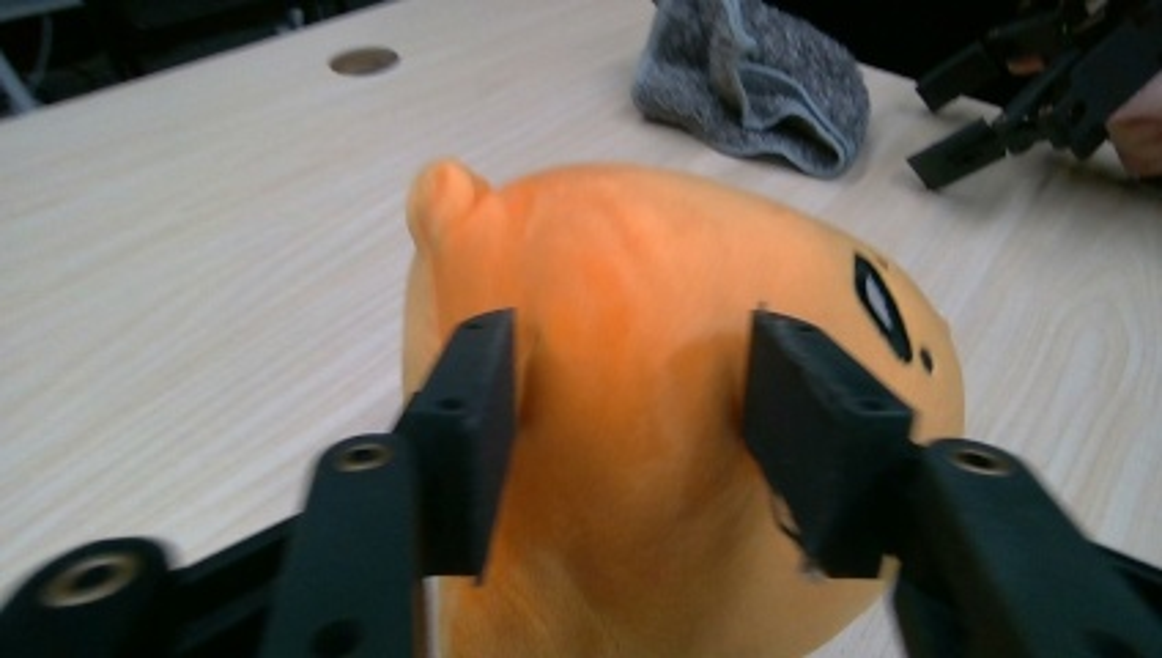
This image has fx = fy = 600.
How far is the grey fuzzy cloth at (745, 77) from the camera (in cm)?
35.7
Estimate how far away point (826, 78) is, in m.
0.345
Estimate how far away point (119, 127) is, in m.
0.363
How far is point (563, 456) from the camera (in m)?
0.108
